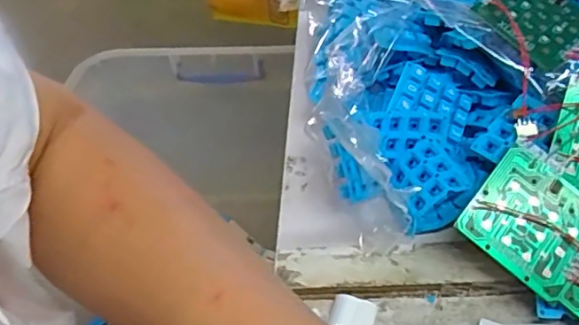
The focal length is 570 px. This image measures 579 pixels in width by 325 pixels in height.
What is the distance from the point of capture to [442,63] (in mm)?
404

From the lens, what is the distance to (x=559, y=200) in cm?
32.7

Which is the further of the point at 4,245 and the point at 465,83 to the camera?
the point at 465,83

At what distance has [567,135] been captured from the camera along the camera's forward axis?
0.34 meters

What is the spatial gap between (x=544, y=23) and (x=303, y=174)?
20.3 cm

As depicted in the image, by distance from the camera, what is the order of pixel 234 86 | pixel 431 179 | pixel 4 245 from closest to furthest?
pixel 4 245 → pixel 431 179 → pixel 234 86

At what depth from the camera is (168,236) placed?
276 mm

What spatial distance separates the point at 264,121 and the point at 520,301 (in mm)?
902

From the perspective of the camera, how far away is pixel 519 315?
33.7 cm

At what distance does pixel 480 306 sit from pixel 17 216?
25.6cm

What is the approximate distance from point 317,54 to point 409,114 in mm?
108

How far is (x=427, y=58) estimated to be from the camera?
0.42 meters

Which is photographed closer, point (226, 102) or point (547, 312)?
point (547, 312)

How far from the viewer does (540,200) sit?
32.7cm

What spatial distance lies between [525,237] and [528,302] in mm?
47

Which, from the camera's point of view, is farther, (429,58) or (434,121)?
(429,58)

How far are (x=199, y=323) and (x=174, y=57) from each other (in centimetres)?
87.9

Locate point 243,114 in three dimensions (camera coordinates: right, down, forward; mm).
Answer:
(-96, -102, 1215)

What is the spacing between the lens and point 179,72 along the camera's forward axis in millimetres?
1108

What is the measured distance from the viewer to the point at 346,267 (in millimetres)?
361

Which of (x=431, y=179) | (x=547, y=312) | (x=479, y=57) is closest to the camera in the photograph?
(x=547, y=312)

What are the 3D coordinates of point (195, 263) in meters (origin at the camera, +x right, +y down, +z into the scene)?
(-0.041, 0.044, 0.263)

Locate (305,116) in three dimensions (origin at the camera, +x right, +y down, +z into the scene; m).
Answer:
(0.013, -0.037, 0.455)
